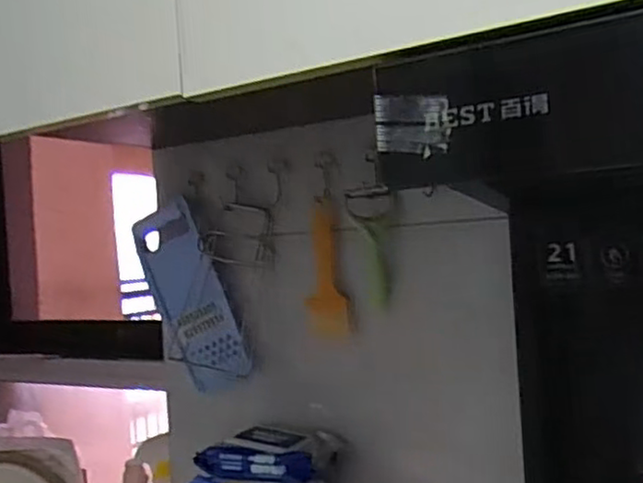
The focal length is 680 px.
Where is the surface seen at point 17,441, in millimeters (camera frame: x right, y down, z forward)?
(-463, 306, 1034)

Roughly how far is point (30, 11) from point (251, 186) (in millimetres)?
941

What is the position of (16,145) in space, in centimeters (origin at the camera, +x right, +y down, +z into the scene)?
(-69.7, -22.0, 154.7)

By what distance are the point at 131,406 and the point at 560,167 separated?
96.8cm

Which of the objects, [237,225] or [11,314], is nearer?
[237,225]

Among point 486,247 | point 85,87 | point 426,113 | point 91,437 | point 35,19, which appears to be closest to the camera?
point 426,113

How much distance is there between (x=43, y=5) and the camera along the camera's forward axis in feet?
5.055

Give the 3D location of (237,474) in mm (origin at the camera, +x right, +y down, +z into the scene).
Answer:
(-99, 272, 792)

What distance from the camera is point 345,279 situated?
0.826 metres

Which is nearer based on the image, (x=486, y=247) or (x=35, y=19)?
(x=486, y=247)

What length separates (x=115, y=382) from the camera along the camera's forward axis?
6.127 ft

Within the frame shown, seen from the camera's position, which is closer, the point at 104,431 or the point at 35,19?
the point at 104,431

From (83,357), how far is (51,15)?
850 mm

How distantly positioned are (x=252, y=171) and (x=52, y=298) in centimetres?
97.6

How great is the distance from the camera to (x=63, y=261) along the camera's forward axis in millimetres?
1702

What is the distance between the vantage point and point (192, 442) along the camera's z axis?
3.107ft

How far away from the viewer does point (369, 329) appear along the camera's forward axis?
2.697 feet

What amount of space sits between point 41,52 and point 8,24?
10.0 cm

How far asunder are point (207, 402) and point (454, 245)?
0.392m

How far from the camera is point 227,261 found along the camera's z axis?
2.908ft

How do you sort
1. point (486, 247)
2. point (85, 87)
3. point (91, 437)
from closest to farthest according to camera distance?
point (486, 247) < point (91, 437) < point (85, 87)

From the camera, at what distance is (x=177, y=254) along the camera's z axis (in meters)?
0.910

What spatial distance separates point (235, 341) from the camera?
89.8 centimetres
